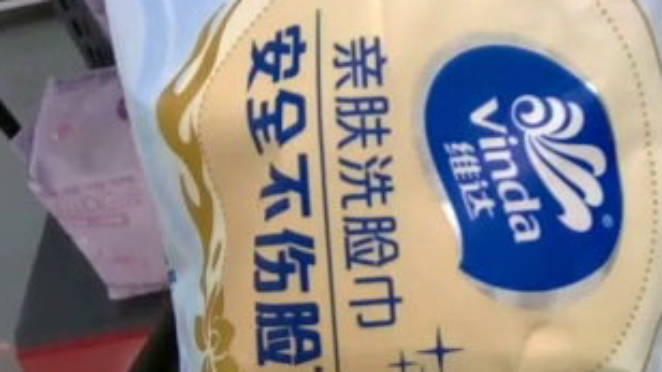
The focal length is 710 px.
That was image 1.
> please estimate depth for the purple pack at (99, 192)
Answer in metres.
approx. 0.344 meters
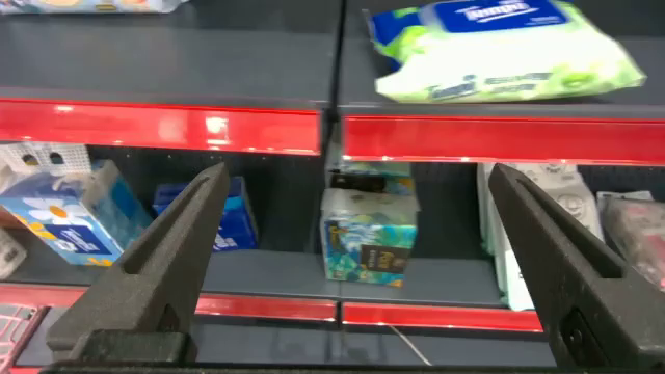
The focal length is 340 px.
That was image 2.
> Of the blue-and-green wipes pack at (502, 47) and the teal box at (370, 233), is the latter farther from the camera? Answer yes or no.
yes
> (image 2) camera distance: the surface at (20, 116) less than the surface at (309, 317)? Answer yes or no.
yes
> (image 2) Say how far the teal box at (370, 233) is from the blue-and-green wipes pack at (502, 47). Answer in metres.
approx. 0.299 meters
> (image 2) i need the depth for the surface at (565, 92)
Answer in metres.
approx. 0.284 meters
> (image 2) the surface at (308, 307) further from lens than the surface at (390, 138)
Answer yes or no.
yes
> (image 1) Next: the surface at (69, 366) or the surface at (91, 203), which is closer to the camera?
the surface at (91, 203)
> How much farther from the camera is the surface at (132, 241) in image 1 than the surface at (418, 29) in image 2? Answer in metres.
0.078 meters
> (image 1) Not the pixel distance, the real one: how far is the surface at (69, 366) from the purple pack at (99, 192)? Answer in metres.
approx. 0.124 meters
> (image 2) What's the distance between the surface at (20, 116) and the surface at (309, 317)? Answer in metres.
approx. 0.495 meters
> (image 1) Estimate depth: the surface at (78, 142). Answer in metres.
approx. 0.353 meters
